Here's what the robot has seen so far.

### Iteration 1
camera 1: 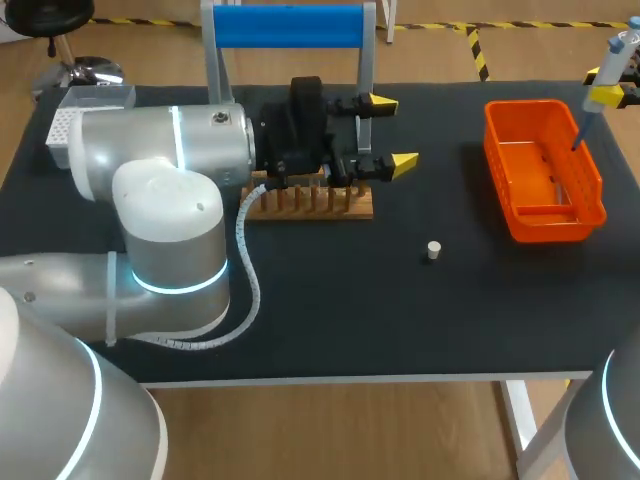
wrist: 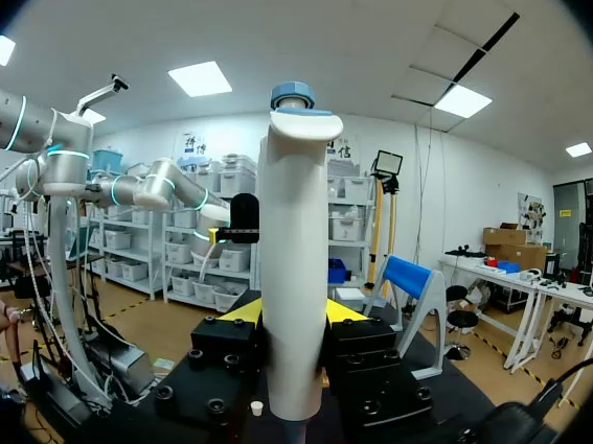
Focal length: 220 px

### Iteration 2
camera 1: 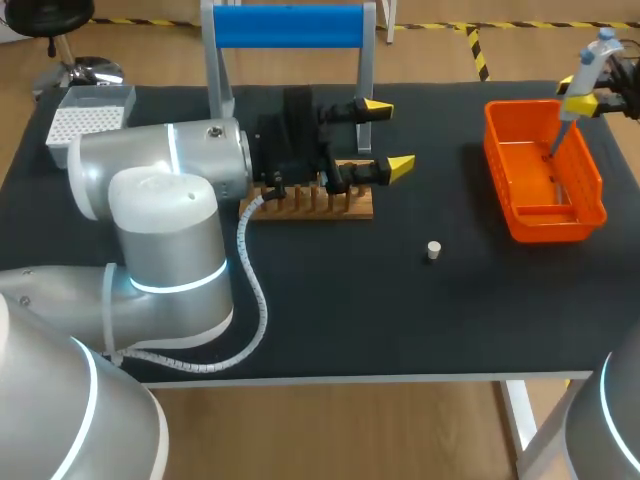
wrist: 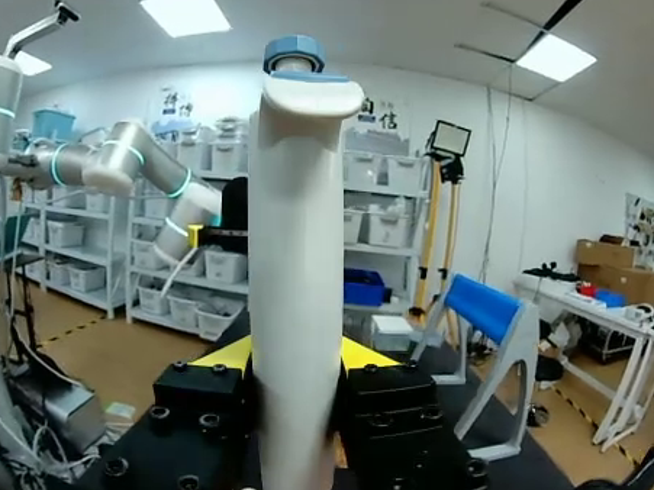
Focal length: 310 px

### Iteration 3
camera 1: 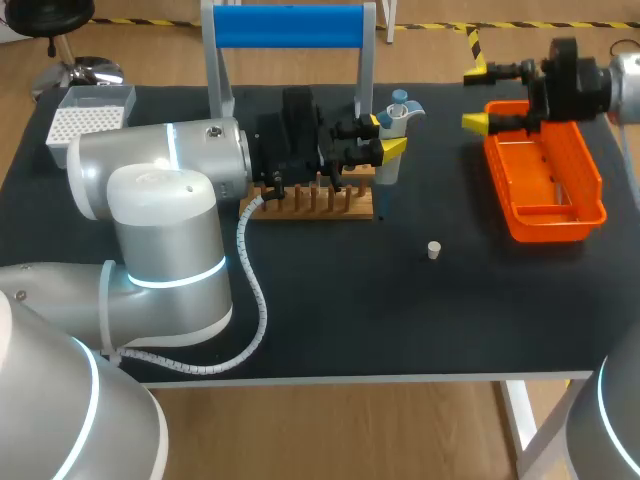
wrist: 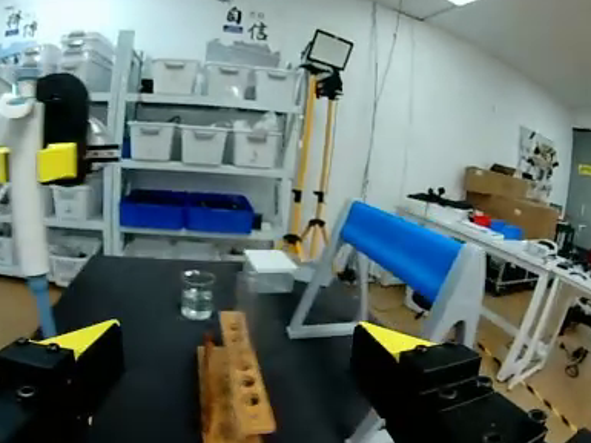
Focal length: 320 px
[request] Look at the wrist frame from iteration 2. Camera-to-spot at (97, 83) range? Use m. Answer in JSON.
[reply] {"value_m": 2.62}
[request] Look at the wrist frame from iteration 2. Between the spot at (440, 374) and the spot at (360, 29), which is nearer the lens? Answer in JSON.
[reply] {"value": "spot at (440, 374)"}
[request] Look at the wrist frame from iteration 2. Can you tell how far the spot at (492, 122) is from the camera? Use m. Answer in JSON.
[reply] {"value_m": 2.58}
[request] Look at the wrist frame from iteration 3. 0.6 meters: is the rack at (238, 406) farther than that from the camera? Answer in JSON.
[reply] {"value": false}
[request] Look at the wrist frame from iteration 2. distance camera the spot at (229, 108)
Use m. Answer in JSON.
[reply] {"value_m": 2.63}
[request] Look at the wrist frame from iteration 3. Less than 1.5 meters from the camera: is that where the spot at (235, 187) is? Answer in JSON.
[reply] {"value": false}
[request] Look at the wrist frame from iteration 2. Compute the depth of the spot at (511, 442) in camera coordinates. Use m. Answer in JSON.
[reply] {"value_m": 0.36}
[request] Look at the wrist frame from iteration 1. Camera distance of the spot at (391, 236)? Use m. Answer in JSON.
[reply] {"value_m": 2.25}
